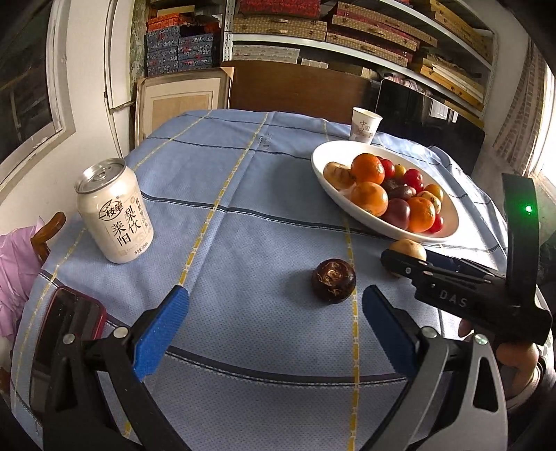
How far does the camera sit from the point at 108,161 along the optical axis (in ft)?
0.481

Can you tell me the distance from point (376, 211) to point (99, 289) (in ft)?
0.980

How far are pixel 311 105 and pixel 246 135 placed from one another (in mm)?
925

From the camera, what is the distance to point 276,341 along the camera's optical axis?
0.149 meters

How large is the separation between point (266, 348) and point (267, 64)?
4.348 feet

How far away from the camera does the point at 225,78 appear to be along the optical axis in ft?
3.214

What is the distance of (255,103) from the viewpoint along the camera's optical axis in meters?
1.118

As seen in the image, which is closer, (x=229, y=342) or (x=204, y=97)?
(x=229, y=342)

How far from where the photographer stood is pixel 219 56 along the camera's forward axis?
3.196ft

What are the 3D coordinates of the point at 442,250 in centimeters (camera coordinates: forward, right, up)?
(23.6, 24.1, -3.2)

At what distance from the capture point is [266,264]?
19.9cm

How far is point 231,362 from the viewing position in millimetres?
133

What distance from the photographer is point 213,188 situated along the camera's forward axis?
0.887ft

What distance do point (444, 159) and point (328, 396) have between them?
725mm

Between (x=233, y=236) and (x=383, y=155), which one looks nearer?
(x=233, y=236)

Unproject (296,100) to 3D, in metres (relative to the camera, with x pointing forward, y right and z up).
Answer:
(1.097, 0.131, 0.757)

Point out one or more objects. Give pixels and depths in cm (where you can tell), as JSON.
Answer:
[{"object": "paper cup", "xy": [363, 129], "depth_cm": 41.7}, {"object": "red-cased phone", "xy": [69, 312]}, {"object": "drink can", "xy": [115, 212], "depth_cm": 13.8}, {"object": "white bowl", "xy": [320, 173], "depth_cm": 25.4}, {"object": "dark brown fruit", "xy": [334, 281], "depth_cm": 17.0}, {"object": "tan round fruit", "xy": [410, 249], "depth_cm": 17.8}]

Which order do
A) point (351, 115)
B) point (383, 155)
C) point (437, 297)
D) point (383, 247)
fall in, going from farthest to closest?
point (351, 115), point (383, 155), point (383, 247), point (437, 297)
